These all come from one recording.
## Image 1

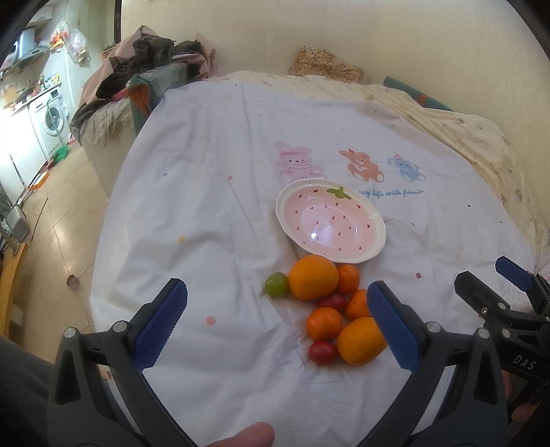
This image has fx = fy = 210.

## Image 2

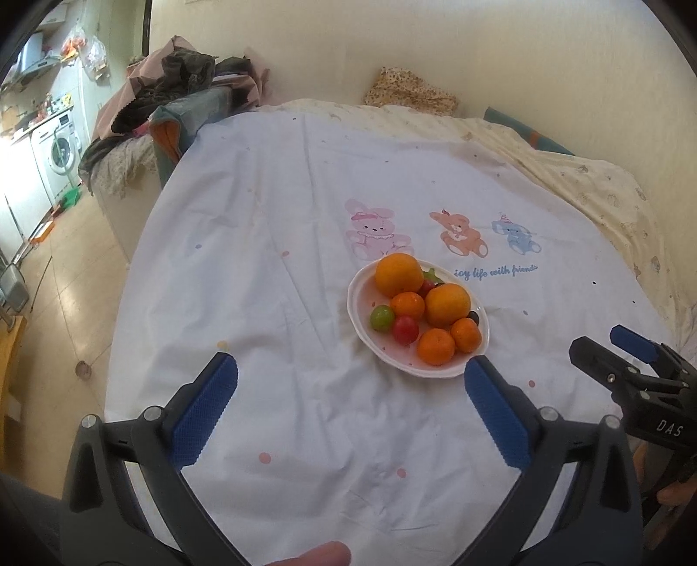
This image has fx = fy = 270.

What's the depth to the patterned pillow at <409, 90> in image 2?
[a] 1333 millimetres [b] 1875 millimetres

[a]

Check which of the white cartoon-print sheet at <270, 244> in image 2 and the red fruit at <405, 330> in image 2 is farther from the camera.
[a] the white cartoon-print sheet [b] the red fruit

[a]

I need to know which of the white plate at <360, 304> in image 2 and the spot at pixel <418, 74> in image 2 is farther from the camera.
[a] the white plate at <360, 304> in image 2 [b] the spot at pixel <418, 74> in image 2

[b]

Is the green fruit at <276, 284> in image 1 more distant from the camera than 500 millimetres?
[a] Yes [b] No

[b]

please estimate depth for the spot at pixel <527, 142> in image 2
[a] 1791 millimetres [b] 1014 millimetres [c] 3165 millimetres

[b]

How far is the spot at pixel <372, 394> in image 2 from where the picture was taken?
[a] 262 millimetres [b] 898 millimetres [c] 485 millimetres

[a]

